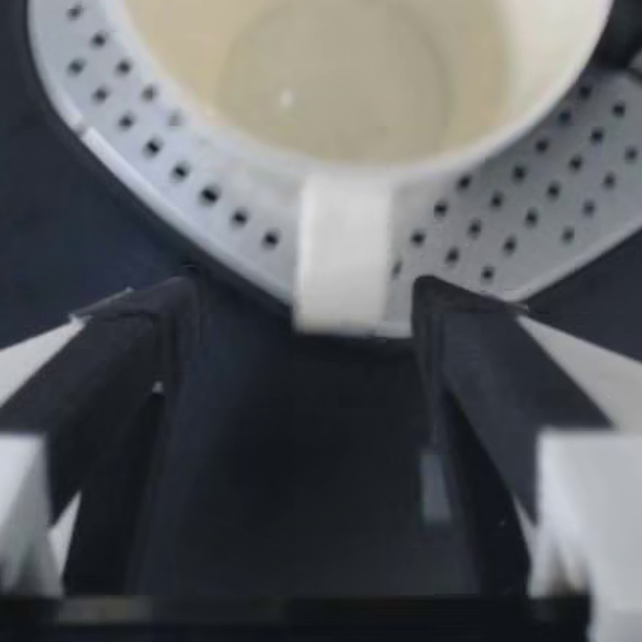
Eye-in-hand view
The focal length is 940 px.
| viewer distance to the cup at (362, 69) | 21.6 cm |
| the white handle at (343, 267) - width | 1.4 cm |
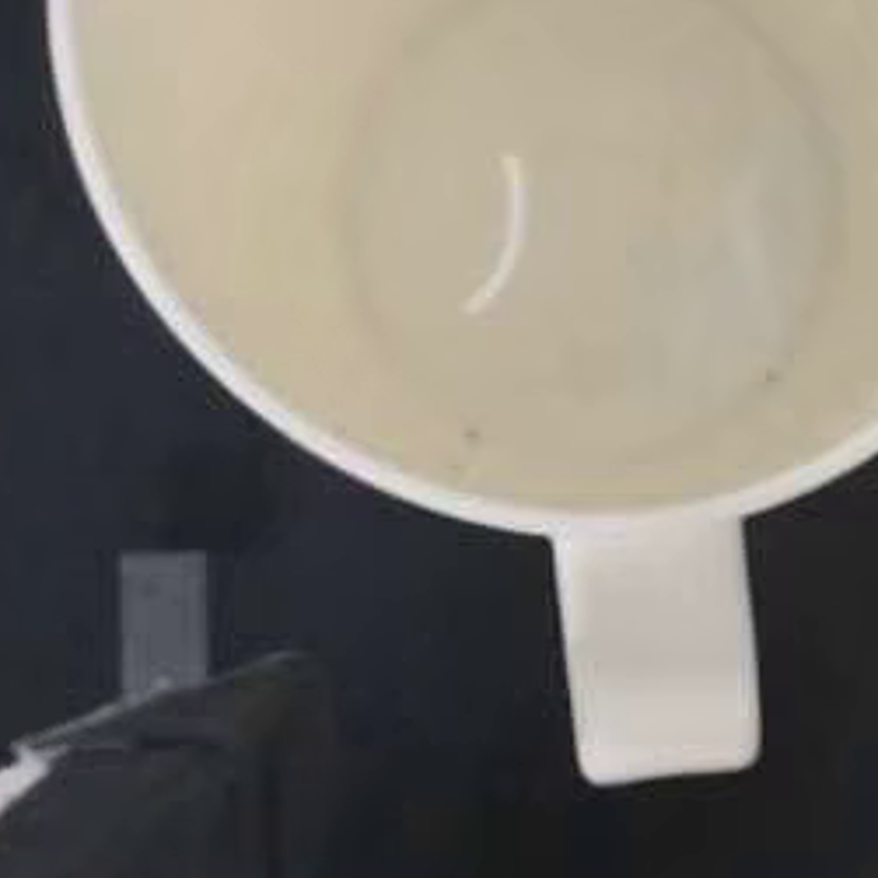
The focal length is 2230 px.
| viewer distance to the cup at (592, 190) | 24.9 cm |
